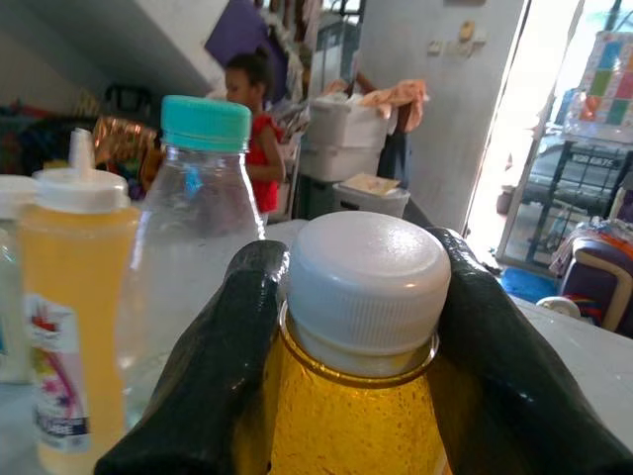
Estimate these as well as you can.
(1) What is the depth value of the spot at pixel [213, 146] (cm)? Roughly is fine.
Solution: approx. 15 cm
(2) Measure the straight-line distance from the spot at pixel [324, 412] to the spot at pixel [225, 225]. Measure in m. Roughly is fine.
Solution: approx. 0.10 m
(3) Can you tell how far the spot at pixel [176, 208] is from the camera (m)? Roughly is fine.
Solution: approx. 0.15 m
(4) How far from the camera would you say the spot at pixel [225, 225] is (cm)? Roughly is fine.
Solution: approx. 15 cm
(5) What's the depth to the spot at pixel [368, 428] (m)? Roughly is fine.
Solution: approx. 0.07 m
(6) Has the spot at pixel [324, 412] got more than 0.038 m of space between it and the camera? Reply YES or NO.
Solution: YES
